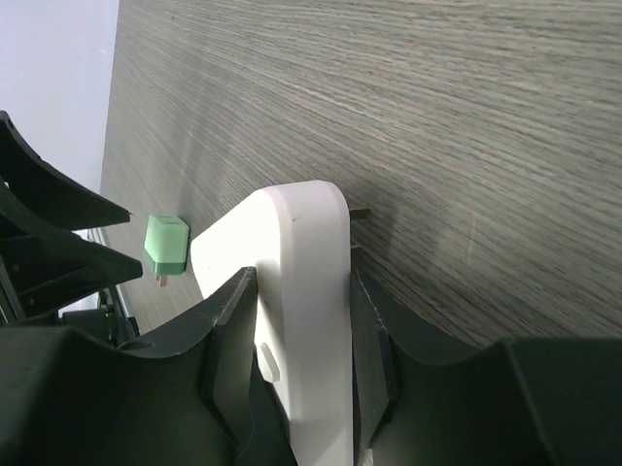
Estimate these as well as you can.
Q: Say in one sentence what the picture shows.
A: A close-up view of a black gripper holding a white object over a wood-grain surface, with a small green piece and other black finger-like parts to the left.
Q: What distance is the white socket located at column 302, row 292 from the camera at?
A: 0.132 metres
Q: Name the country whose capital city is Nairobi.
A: Nairobi is the capital of Kenya.
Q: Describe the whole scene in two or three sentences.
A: Black gripper fingers close around a white, block-like object with rounded edges above a grey-brown wood-grain surface. To the left, a small light green block-shaped piece sits near another set of black, finger-like parts. A pale, plain area fills the top left corner.
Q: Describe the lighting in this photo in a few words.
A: Soft and fairly dim, with faint shadows.
